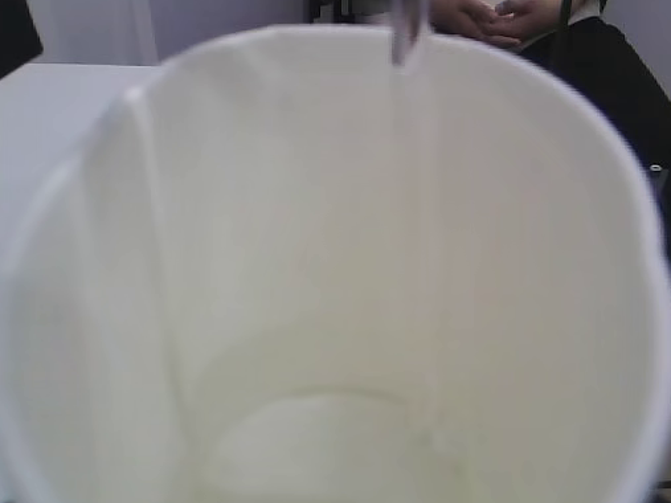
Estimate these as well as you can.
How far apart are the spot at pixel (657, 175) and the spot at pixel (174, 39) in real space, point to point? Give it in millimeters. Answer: I'd say 1026 mm.
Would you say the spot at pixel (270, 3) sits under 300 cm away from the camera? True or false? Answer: True
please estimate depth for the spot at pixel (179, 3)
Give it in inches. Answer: I'd estimate 48.1 in.
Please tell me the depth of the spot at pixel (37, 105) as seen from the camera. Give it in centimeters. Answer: It's about 59.2 cm away.
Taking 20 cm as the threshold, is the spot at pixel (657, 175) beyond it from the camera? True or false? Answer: True
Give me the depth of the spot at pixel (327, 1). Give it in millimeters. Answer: Around 1214 mm.
